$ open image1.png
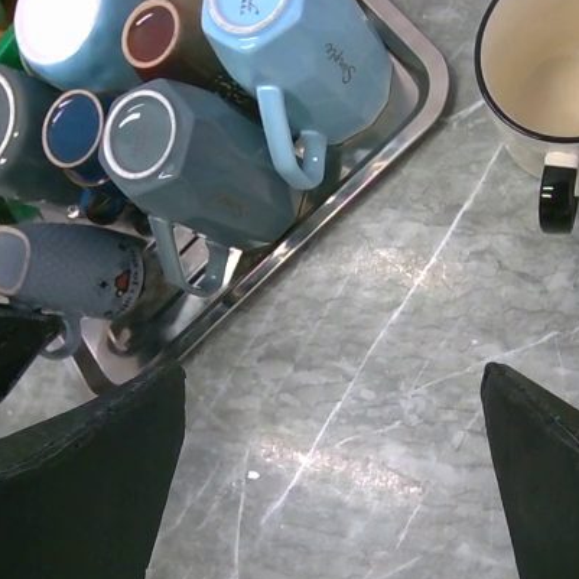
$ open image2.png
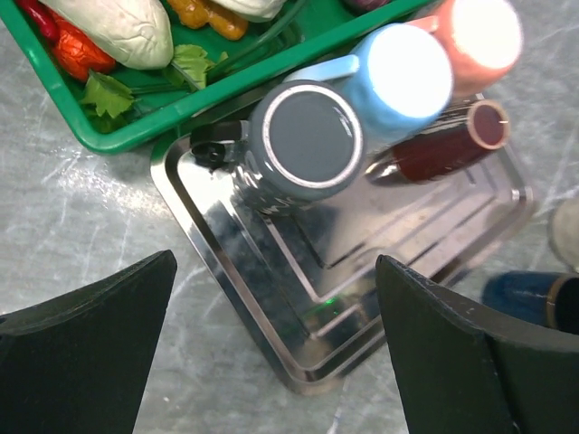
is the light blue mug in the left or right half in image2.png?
right
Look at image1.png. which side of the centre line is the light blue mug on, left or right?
left
